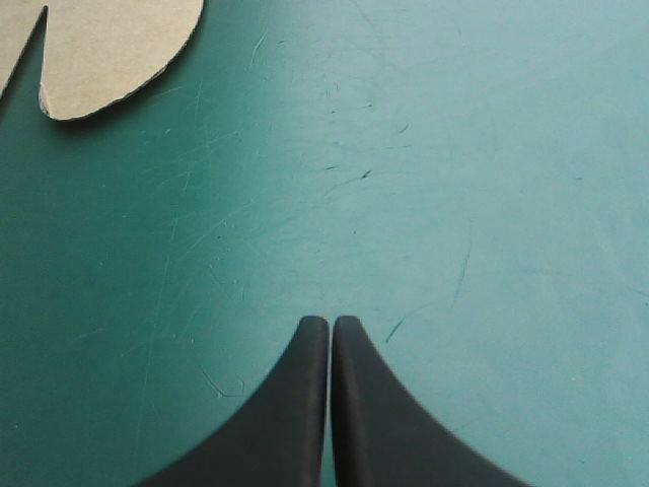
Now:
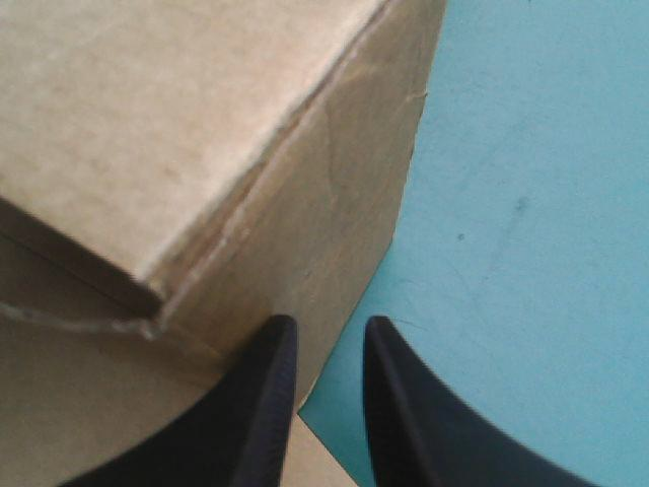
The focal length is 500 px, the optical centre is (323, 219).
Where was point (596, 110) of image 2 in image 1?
out of view
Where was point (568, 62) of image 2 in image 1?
out of view
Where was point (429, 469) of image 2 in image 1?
on the gripper
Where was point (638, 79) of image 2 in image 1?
out of view
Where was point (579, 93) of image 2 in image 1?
out of view
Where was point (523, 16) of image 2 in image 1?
out of view
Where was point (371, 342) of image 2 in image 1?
on the gripper
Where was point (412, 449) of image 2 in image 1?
on the gripper
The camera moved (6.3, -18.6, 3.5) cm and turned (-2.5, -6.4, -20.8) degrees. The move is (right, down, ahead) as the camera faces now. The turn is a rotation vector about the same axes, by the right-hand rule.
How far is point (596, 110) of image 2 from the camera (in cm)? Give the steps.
Match in image 1: out of view, so can't triangulate
Estimated depth ≈ 28.9 cm
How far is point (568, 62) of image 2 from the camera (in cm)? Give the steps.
Match in image 1: out of view, so can't triangulate
Estimated depth ≈ 30.2 cm
